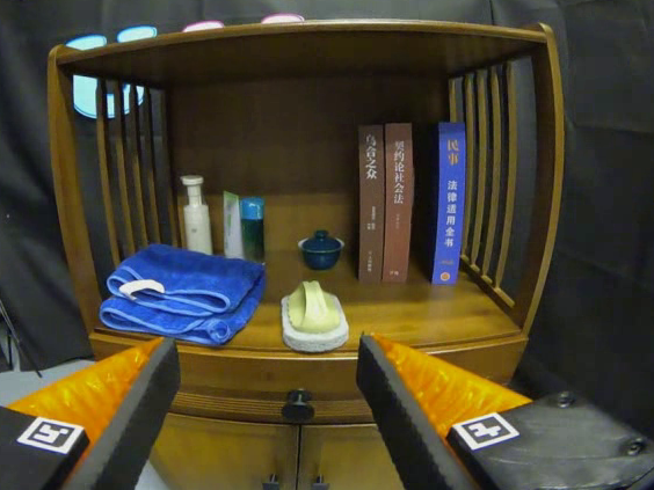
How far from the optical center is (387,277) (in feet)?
1.872

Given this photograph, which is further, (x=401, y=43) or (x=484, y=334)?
(x=484, y=334)

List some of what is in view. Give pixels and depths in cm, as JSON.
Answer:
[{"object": "countertop", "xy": [422, 319], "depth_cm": 46.0}, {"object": "dark round knob", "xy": [298, 404], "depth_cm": 39.7}, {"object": "white bottle", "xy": [195, 214], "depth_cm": 57.7}, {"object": "wooden cabinet", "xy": [343, 365], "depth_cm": 39.3}, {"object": "dark blue lidded cup", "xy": [321, 250], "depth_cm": 61.0}, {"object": "folded blue towel", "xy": [183, 293], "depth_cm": 41.9}]

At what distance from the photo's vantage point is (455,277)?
0.547m

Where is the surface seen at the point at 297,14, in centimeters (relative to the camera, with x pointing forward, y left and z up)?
(83.2, 5.7, 69.7)

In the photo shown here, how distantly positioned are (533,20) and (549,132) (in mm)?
796

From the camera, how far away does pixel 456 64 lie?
1.507ft

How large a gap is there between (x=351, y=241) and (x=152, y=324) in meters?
0.415

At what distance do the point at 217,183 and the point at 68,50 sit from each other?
0.411 m

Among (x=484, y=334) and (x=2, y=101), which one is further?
(x=2, y=101)

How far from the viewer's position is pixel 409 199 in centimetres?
52.5

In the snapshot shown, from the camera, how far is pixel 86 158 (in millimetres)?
908

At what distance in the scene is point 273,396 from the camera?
416 mm

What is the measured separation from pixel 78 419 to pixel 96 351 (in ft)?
1.285

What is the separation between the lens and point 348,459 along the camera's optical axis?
0.462m

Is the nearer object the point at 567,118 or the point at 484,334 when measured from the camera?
the point at 484,334

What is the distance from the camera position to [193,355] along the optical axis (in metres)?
0.390

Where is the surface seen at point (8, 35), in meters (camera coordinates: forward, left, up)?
(0.716, 1.026, 0.756)
